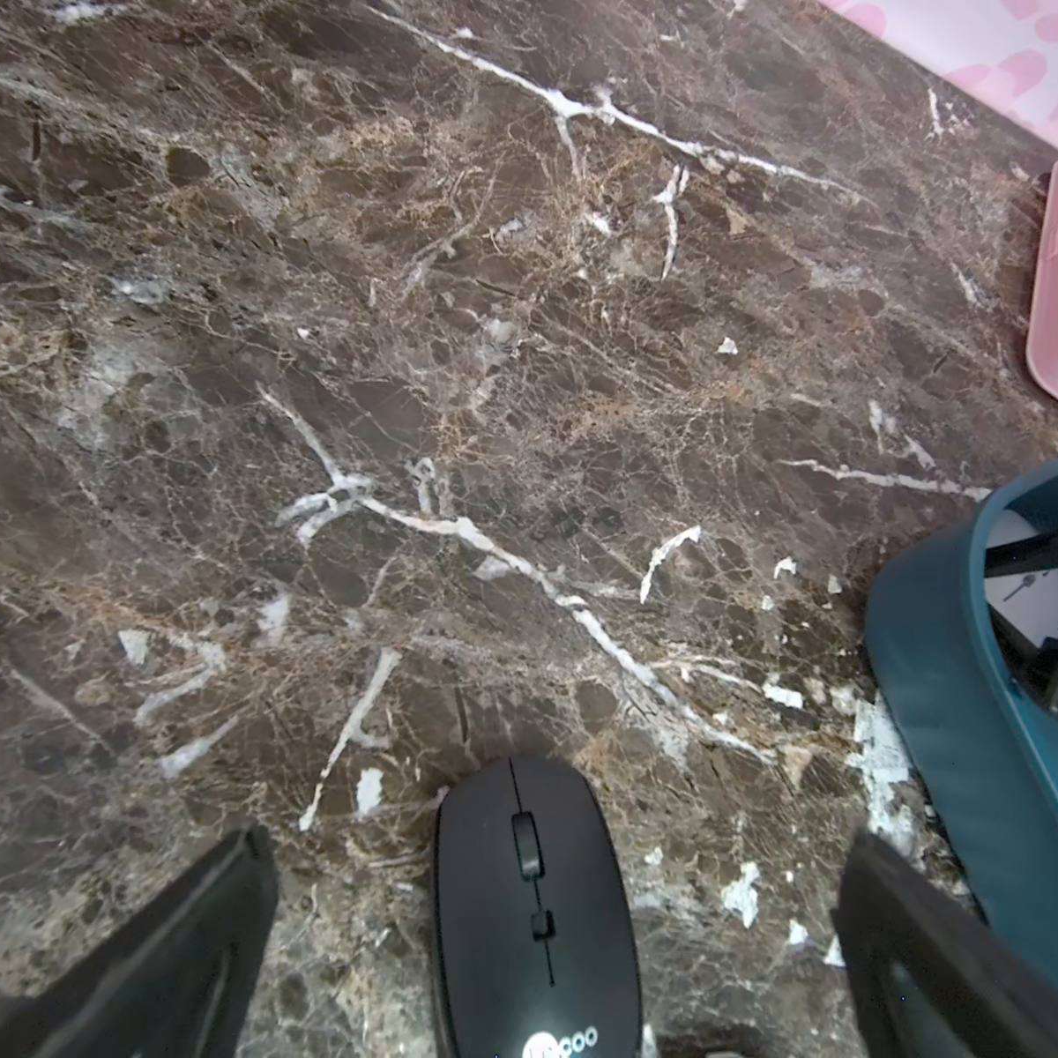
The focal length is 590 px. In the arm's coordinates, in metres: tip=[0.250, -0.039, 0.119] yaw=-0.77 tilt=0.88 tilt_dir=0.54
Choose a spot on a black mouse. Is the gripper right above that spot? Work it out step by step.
Black mouse: pixel (538, 972)
Going straight down, the gripper lands at: (462, 822)
Offset right in the image ≈ 0.021 m
Offset up in the image ≈ -0.035 m
Image right, in the arm's axes = (cos(yaw), sin(yaw)) = (cos(-0.77), sin(-0.77)) = (0.718, -0.696)
Image up, in the arm's axes = (-sin(yaw), cos(yaw)) = (0.696, 0.718)
Move = offset right · image right + offset up · image up = 0.021 · (0.718, -0.696) + (-0.035) · (0.696, 0.718) = (-0.009, -0.040) m
Target = tip + move = (0.250, -0.039) + (-0.009, -0.040) = (0.241, -0.079) m
Distance to move = √((-0.009)² + (-0.040)²) = 0.041 m
Lined up (within 0.02 m)? 0.041 ≥ 0.02, so no
